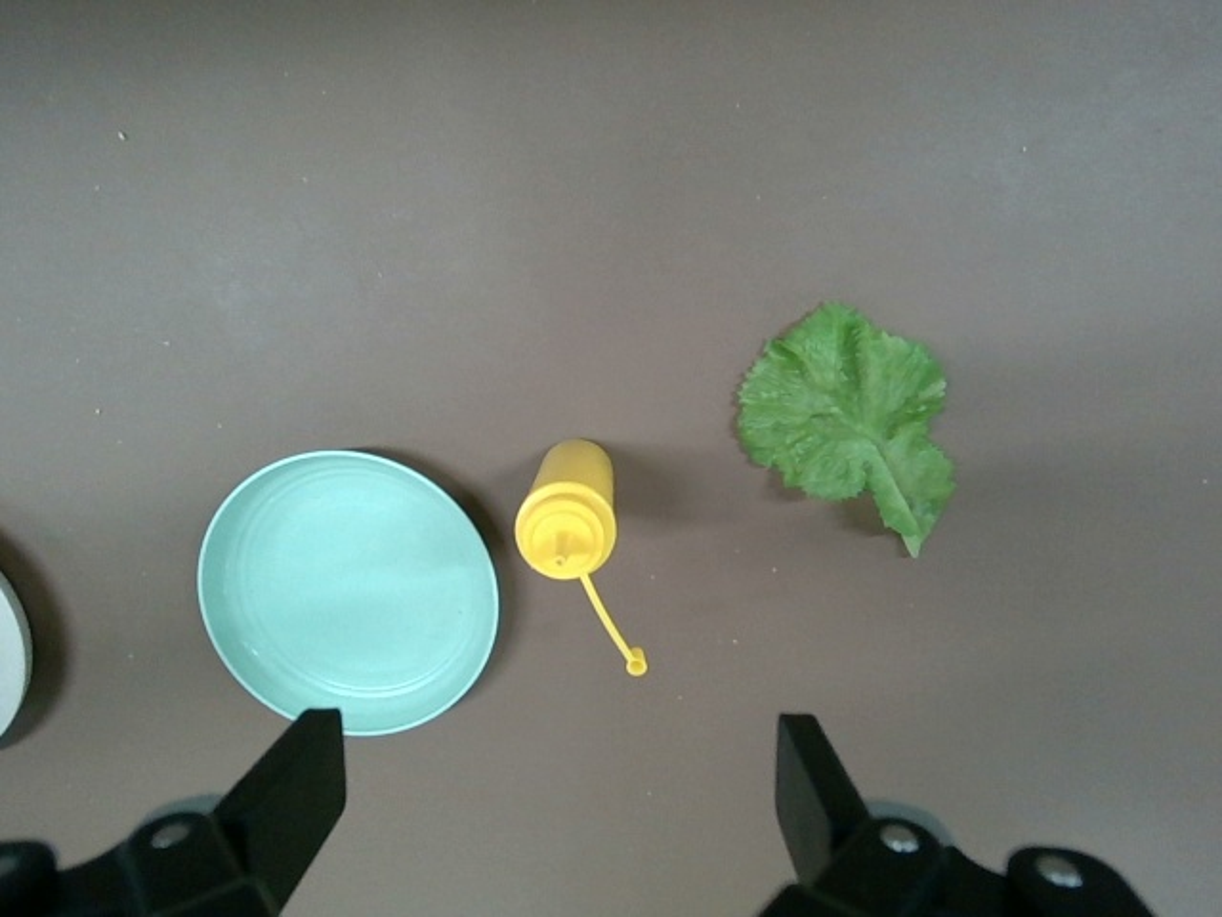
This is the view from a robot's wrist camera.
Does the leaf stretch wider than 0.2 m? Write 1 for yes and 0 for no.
0
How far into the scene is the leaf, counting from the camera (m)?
0.458 m.
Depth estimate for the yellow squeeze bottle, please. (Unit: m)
0.334 m.
